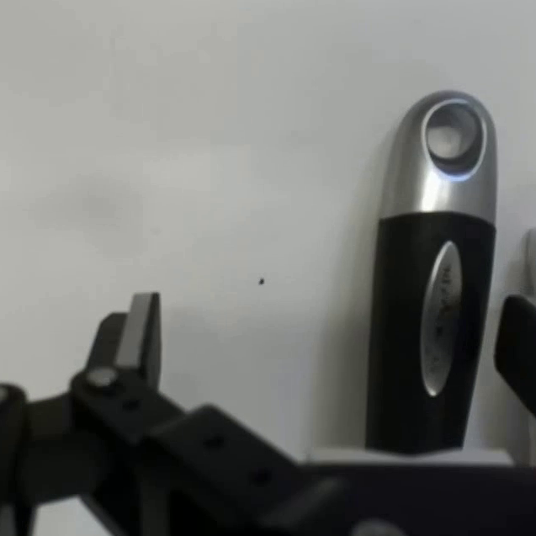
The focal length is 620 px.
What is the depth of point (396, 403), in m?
0.168
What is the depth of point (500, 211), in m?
0.183
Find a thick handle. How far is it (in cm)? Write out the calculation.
Pixel: (429, 271)
Edges: (371, 328), (482, 337)
Apparent size = sqrt((482 - 371)**2 + (337 - 328)**2) = 111 px
True size ~ 2.9 cm
Depth = focal length * true size / apparent size = 620 * 2.9 / 111 = 16.2 cm
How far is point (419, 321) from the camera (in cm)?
16.4
